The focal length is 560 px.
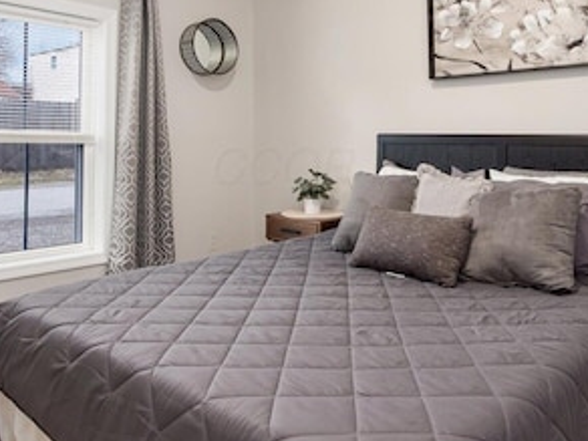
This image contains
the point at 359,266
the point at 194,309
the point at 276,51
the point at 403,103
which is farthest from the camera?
the point at 276,51

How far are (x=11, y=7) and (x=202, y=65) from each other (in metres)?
1.20

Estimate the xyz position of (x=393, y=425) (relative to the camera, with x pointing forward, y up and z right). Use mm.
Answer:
(1080, -377, 190)

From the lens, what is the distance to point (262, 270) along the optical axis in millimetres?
2345

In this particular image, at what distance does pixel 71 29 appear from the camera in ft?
11.4

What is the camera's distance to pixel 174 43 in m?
3.80

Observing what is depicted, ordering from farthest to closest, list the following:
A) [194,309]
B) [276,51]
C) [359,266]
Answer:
1. [276,51]
2. [359,266]
3. [194,309]

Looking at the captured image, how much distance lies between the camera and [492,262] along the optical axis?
207 centimetres

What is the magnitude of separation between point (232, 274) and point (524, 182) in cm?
126

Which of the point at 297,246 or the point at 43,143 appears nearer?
the point at 297,246

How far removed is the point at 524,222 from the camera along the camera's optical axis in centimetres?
206

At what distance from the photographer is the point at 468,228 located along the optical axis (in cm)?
219

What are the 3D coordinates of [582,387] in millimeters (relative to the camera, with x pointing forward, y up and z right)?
(1371, -405, 710)

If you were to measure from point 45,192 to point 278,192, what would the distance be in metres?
1.54

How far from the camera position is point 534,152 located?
274cm

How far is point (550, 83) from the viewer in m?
2.70

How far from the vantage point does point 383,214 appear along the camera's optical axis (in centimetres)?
237

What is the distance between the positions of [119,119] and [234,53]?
3.32 ft

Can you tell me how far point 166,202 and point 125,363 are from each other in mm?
2334

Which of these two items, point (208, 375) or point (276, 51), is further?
point (276, 51)

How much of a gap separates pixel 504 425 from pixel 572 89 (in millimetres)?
2088

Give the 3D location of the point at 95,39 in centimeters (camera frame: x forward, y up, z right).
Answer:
(354, 114, -122)

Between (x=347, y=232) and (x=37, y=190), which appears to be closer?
(x=347, y=232)
